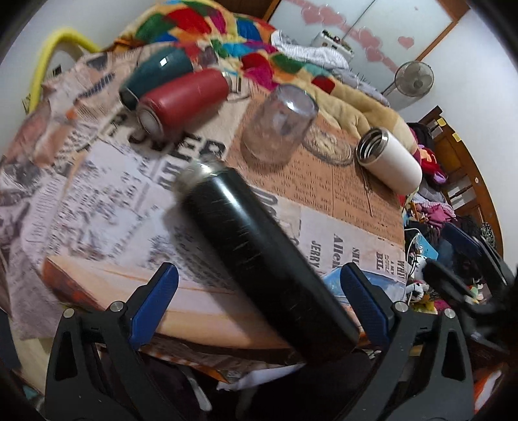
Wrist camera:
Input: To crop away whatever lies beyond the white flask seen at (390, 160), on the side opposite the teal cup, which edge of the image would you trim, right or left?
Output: right
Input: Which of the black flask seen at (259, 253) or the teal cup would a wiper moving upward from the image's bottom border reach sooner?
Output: the black flask
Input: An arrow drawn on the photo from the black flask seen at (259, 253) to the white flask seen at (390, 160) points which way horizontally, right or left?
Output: right
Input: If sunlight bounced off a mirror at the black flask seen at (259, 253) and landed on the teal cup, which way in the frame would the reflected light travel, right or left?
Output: left
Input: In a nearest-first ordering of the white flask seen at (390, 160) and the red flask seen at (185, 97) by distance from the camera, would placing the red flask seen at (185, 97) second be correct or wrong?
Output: wrong
